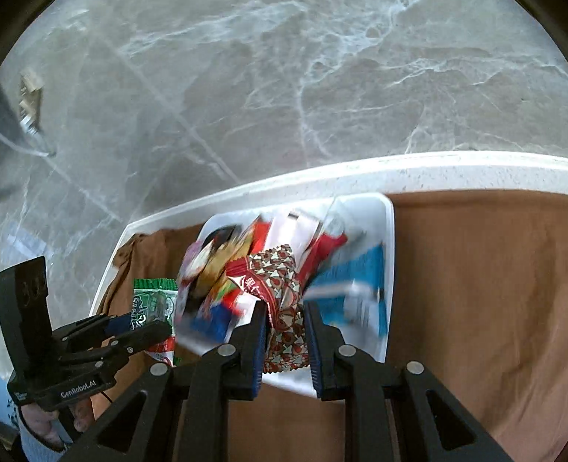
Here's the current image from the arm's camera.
1. depth of the red-and-white patterned packet at 280,311
Roughly is fine. Reply in plain English.
In camera coordinates, the red-and-white patterned packet at 280,311 has a depth of 0.11 m.
2. Figure out whether the surface at 145,126 or the surface at 424,378 is nearer the camera. Reply in plain English.
In the comparison between the surface at 424,378 and the surface at 145,126, the closer to the camera is the surface at 424,378.
3. Length of the straight line joining the surface at 217,338 and the red-and-white patterned packet at 280,311? Roughly is fine. Reply in plain English.
The 3D distance between the surface at 217,338 and the red-and-white patterned packet at 280,311 comes to 0.14 m.
4. what's the real distance the surface at 145,126 to the surface at 316,406
Roughly is fine. Reply in plain English.
Straight-line distance, the surface at 145,126 to the surface at 316,406: 0.35 m.
5. I want to know how far the surface at 217,338 is from the camera. Roughly is fine. Reply in plain English.
The surface at 217,338 sits 0.21 m from the camera.
6. I'd like the distance from the camera to the surface at 292,82. Roughly is fine. Reply in plain English.
The camera's distance to the surface at 292,82 comes out to 0.16 m.
